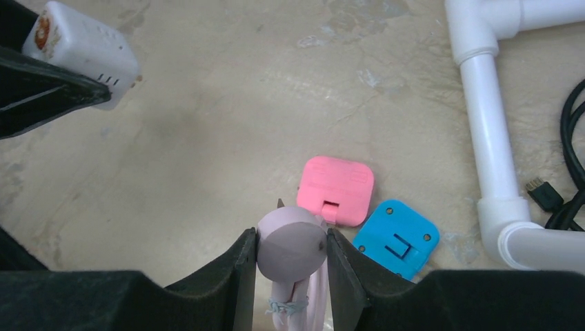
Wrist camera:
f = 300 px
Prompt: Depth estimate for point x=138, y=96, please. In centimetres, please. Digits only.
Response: 37

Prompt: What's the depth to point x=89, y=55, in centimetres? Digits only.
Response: 22

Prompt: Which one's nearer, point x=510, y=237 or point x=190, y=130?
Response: point x=510, y=237

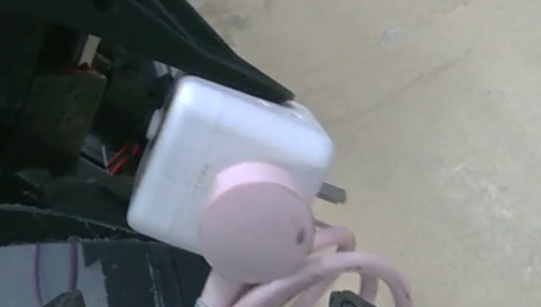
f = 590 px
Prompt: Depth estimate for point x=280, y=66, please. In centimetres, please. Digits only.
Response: 49

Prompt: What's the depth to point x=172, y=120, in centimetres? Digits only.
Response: 18

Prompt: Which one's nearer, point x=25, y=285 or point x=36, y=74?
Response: point x=36, y=74

